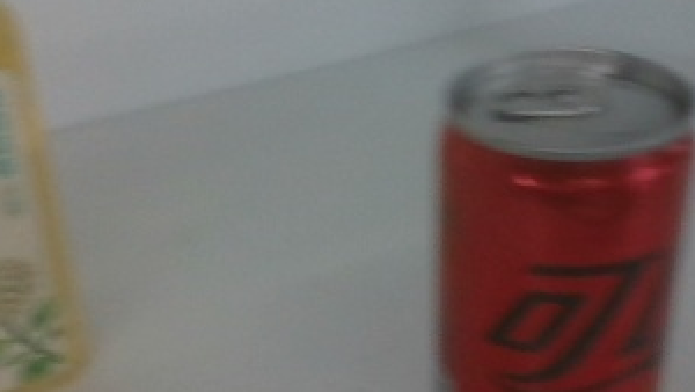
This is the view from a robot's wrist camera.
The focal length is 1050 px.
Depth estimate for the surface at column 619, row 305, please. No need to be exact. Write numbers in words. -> Twenty-two centimetres
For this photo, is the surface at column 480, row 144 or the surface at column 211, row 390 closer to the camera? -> The surface at column 480, row 144
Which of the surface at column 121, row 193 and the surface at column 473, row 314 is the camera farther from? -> The surface at column 121, row 193
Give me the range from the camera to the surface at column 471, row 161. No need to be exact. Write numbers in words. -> Twenty-two centimetres
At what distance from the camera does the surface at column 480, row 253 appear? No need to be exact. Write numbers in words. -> Twenty-two centimetres
